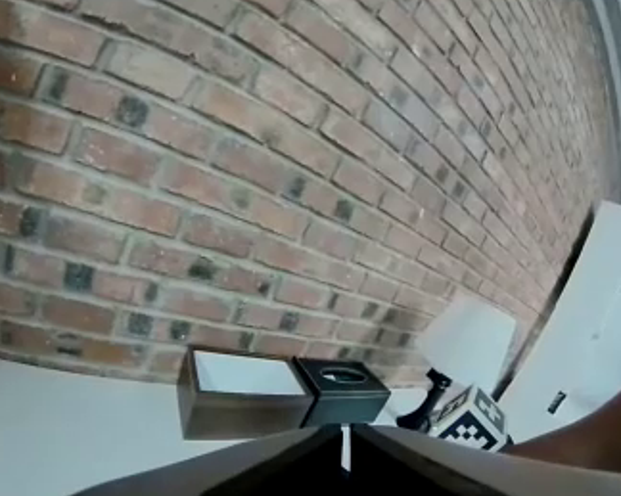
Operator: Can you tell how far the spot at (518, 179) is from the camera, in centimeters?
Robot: 77.4 cm
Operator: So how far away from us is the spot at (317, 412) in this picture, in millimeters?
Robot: 481 mm
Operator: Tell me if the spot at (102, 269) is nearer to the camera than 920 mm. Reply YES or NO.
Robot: YES
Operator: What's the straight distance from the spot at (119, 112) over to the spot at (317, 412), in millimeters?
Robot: 568 mm
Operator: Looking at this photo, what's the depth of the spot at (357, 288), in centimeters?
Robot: 61.1 cm
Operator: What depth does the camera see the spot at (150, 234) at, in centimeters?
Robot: 40.2 cm
